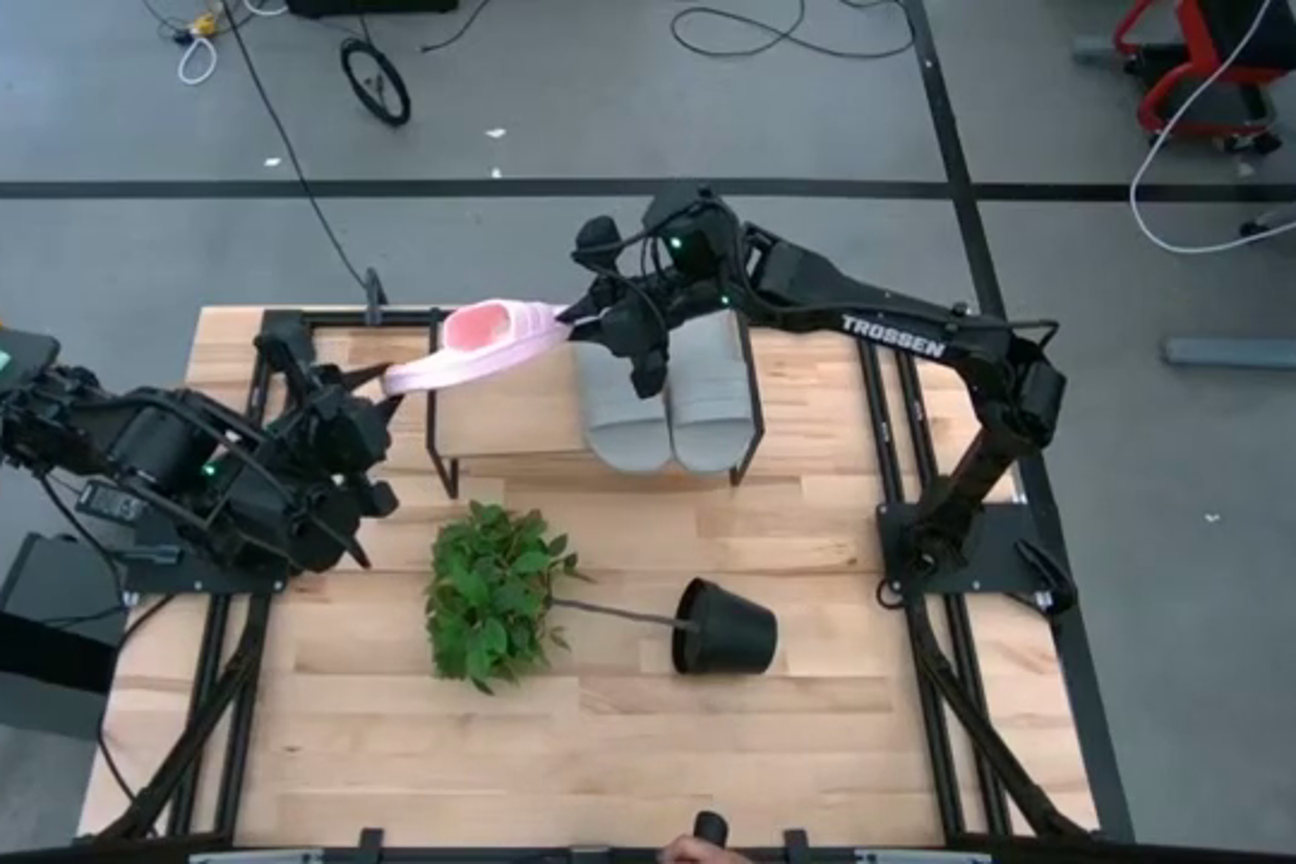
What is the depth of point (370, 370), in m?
0.674
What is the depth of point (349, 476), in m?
0.661
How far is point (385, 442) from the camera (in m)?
0.601
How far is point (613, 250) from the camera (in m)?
0.762
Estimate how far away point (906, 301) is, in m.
0.683
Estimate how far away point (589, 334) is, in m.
0.813
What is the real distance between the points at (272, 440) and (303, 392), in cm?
5.6
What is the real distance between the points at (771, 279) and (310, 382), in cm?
41.2
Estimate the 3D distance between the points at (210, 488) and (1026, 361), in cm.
70.6
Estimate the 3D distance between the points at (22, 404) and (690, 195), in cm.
57.9
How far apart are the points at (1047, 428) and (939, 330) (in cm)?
13.4
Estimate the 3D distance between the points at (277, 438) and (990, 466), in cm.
68.3
